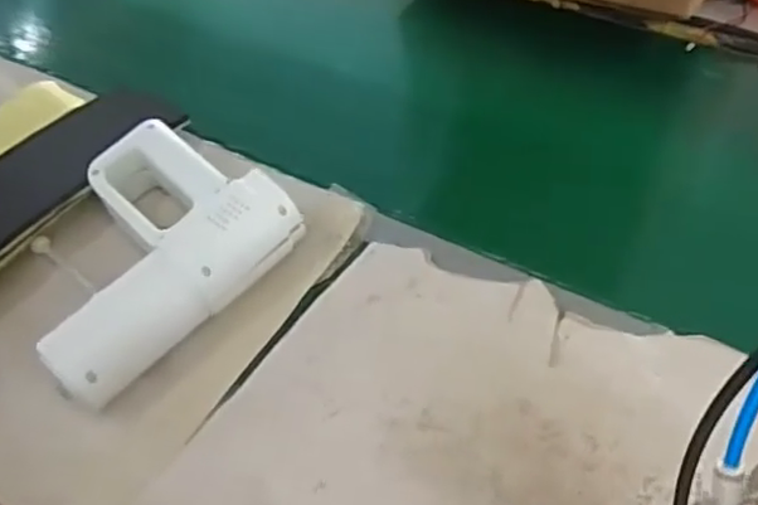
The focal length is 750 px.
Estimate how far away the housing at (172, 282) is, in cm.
61.4
